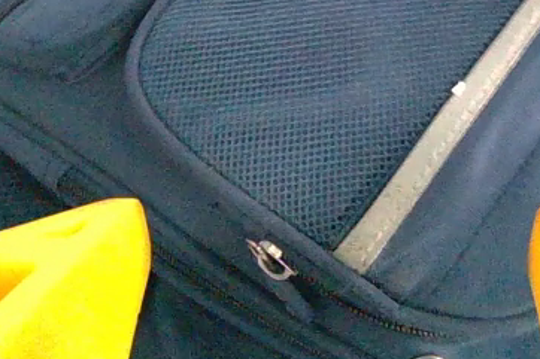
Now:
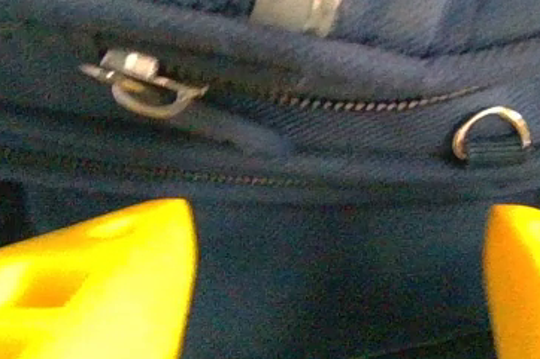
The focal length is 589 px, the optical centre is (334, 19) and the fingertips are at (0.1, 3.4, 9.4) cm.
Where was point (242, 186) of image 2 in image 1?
[271, 332]
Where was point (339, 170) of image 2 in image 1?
[337, 356]
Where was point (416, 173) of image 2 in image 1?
out of view
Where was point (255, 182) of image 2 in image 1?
[279, 333]
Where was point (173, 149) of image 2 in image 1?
[251, 292]
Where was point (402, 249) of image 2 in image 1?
out of view
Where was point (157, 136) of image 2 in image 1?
[250, 284]
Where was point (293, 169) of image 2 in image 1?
[306, 334]
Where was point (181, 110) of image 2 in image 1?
[281, 279]
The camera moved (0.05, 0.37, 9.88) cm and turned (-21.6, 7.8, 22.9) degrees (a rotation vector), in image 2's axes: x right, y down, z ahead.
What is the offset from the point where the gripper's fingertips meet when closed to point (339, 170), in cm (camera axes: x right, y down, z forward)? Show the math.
In image 1: (337, 356)
Lens distortion: too large to triangulate
Depth ≈ 8.9 cm
Right of the camera = (x - centre x) × depth / focal length = (339 - 334) × 8.9 / 589 = 0.1 cm
Down from the camera = (y - centre y) × depth / focal length = (170 - 19) × 8.9 / 589 = 2.3 cm
From the fingertips = (right, down, depth) - fingertips = (0.1, 2.3, 8.9) - (0.1, 3.4, 9.4) = (0.0, -1.1, -0.5) cm
Would closing now pinch that exact spot? maybe
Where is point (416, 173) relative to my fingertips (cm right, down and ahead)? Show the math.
In image 1: out of view, so can't triangulate
Depth ≈ 9.0 cm
Right of the camera = (x - centre x) × depth / focal length = (416 - 334) × 9.0 / 589 = 1.3 cm
Down from the camera = (y - centre y) × depth / focal length = (173 - 19) × 9.0 / 589 = 2.4 cm
From the fingertips = (right, down, depth) - fingertips = (1.3, 2.4, 9.0) - (0.1, 3.4, 9.4) = (1.2, -1.0, -0.4) cm
Would closing now pinch that exact spot? maybe
